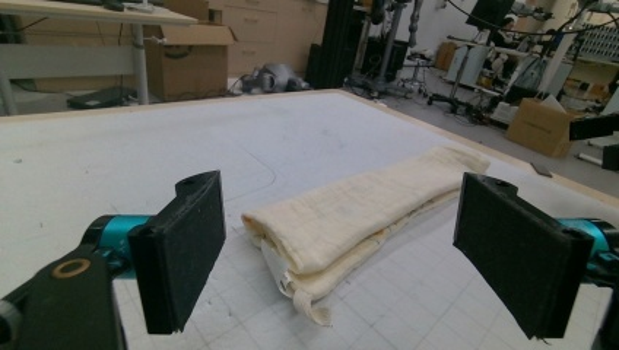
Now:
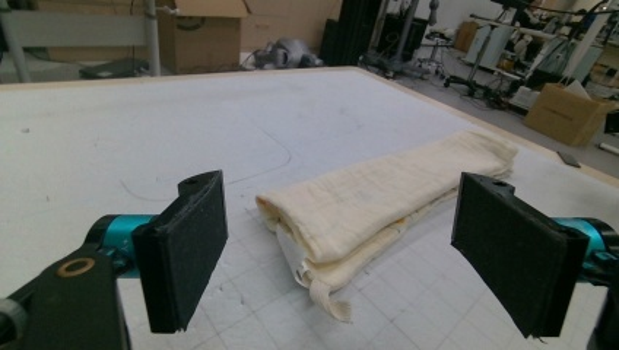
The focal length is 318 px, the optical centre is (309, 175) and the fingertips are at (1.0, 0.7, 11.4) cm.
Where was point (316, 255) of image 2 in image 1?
[298, 266]
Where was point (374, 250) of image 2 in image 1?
[355, 260]
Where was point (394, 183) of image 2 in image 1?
[373, 197]
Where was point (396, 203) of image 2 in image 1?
[375, 216]
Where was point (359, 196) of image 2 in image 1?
[340, 210]
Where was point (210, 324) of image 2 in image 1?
[200, 335]
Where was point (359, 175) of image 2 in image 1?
[340, 191]
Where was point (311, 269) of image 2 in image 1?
[294, 280]
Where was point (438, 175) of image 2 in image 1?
[415, 189]
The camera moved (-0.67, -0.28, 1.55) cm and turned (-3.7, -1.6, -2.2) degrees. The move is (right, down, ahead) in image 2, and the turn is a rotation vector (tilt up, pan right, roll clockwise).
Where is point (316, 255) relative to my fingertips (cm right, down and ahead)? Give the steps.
In image 1: (298, 266)
Lens distortion: small
Corrected for the turn = (298, 266) rotated by (3.7, 1.6, 2.2) degrees = (304, 244)
Parallax in x = 304 - 316 = -12 px
Pixels from centre = 304 - 309 = -5 px
Depth = (focal length * move right - pixels from centre * move ahead) / parallax = (318 * (-0.67) - (-5) * 1.55) / (-12) = (-213.06 - (-7.75)) / (-12) = -205.31 / (-12) = 17.1 cm
Right of the camera = (x - centre x) * depth / focal length = (316 - 309) * 17.1 / 318 = 0.4 cm
Down from the camera = (y - centre y) * depth / focal length = (255 - 175) * 17.1 / 318 = 4.3 cm
From the fingertips = (right, down, depth) - fingertips = (0.4, 4.3, 17.1) - (1.0, 0.7, 11.4) = (-0.6, 3.6, 5.7) cm
Would closing now pinch that exact spot? no
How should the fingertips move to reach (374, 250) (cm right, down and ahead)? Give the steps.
In image 1: (355, 260)
Lens distortion: small
Corrected for the turn = (355, 260) rotated by (3.7, 1.6, 2.2) degrees = (360, 240)
Parallax in x = 360 - 374 = -14 px
Pixels from centre = 360 - 309 = 51 px
Depth = (focal length * move right - pixels from centre * move ahead) / parallax = (318 * (-0.67) - 51 * 1.55) / (-14) = (-213.06 - 79.05) / (-14) = -292.11 / (-14) = 20.9 cm
Right of the camera = (x - centre x) * depth / focal length = (374 - 309) * 20.9 / 318 = 4.3 cm
Down from the camera = (y - centre y) * depth / focal length = (250 - 175) * 20.9 / 318 = 4.9 cm
From the fingertips = (right, down, depth) - fingertips = (4.3, 4.9, 20.9) - (1.0, 0.7, 11.4) = (3.3, 4.2, 9.5) cm
Would closing now pinch that exact spot? no
